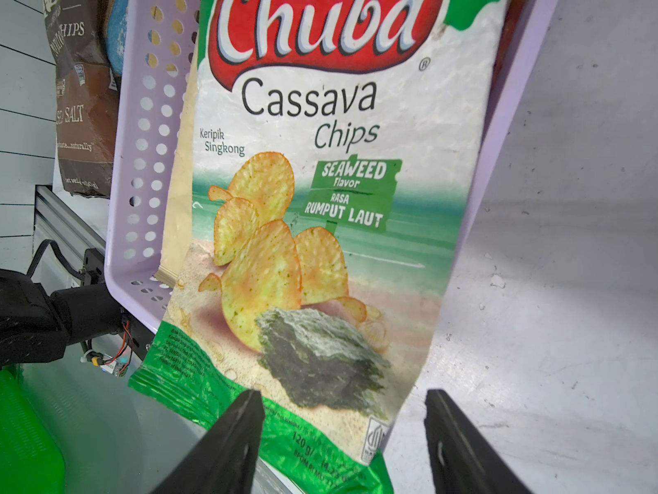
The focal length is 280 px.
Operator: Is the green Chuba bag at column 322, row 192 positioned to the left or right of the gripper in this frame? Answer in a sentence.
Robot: To bring the tool in line with the green Chuba bag at column 322, row 192, nudge it left.
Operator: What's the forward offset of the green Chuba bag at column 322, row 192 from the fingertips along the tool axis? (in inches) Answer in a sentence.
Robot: Depth-wise, along the approach, the green Chuba bag at column 322, row 192 lies in front of the fingers by 2.9 in.
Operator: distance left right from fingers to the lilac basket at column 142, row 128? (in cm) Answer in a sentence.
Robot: For the fingers to line up with the lilac basket at column 142, row 128, the hand should shift 15.9 cm to the left.
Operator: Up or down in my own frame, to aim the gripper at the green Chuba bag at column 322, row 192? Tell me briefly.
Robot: Shift up.
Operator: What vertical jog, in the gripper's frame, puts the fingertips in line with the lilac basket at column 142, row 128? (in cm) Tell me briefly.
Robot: Move the gripper 6.9 cm up.
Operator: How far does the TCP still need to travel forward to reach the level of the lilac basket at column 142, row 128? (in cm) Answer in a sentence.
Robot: Only counting the approach direction, the lilac basket at column 142, row 128 is forward of the fingertip plane by 16.9 cm.
